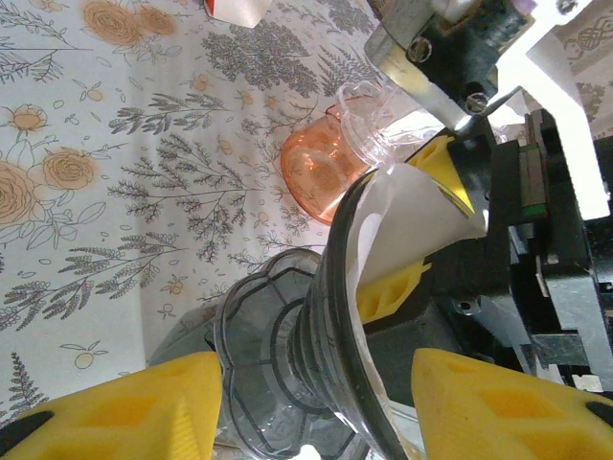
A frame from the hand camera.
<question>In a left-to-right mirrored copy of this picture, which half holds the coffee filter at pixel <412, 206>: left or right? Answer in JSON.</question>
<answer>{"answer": "left"}</answer>
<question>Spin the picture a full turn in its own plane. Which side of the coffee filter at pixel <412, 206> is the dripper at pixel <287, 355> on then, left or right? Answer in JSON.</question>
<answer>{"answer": "left"}</answer>
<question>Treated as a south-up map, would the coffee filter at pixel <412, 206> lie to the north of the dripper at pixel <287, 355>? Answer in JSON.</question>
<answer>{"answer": "no"}</answer>
